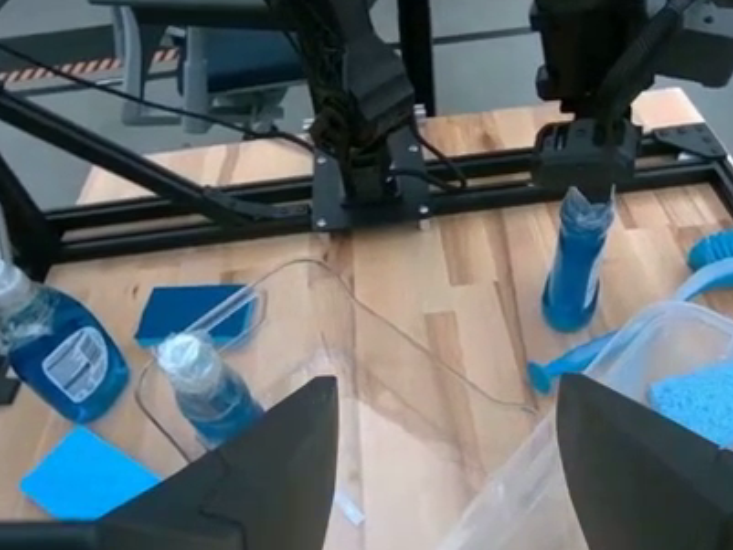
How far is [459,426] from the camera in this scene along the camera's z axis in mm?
470

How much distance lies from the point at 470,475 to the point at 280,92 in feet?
4.372

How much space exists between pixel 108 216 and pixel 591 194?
52.5 cm

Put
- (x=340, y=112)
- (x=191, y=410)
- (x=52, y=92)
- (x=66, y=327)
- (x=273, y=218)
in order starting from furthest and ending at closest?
(x=52, y=92) > (x=273, y=218) > (x=340, y=112) > (x=66, y=327) > (x=191, y=410)

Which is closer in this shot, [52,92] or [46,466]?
[46,466]

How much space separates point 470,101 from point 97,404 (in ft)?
6.549

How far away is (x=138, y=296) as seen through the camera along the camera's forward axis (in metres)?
0.620

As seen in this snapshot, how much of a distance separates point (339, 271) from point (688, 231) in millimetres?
352

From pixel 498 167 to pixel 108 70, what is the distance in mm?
2617

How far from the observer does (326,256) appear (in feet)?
2.037

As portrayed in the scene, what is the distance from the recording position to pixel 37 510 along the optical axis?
47.2 centimetres

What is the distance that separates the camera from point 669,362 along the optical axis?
480 millimetres

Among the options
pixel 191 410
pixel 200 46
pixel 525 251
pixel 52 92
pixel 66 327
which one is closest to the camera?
pixel 191 410

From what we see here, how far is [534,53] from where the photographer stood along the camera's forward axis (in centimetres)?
242.3

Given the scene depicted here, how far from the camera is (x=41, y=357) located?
0.462 meters

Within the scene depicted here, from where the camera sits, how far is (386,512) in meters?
0.431

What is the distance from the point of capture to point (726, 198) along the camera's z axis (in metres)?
0.591

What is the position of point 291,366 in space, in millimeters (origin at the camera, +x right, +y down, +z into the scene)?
(-66, 82, 533)

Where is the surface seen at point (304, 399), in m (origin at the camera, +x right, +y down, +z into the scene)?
(-0.010, 0.019, 0.093)

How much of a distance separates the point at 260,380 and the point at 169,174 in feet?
0.754

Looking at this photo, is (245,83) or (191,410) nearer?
(191,410)

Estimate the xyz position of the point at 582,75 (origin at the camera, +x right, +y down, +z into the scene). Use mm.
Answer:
(127, -117, 346)

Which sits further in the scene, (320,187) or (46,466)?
(320,187)
